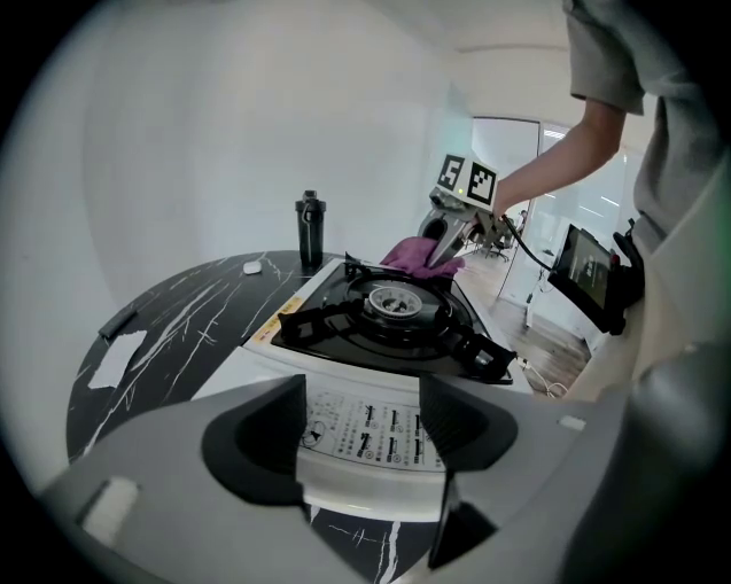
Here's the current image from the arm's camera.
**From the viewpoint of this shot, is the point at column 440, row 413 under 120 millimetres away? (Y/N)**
Y.

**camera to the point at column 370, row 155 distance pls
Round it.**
101 centimetres.

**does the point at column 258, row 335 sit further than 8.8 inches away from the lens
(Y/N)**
N.

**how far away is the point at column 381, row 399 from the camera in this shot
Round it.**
10 centimetres.

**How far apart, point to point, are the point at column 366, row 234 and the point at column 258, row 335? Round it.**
128 centimetres.

